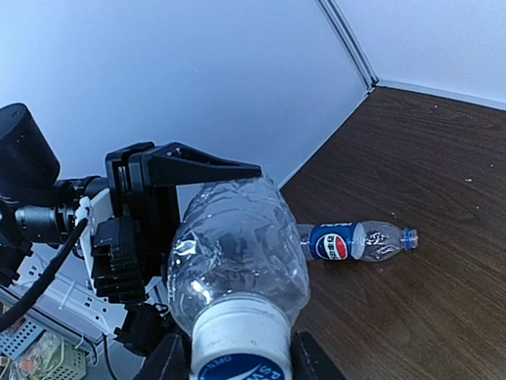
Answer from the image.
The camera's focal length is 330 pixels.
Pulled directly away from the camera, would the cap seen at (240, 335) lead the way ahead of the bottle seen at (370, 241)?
no
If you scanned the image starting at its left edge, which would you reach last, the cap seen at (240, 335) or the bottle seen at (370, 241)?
the bottle
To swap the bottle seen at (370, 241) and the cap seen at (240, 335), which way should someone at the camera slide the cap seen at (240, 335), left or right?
right
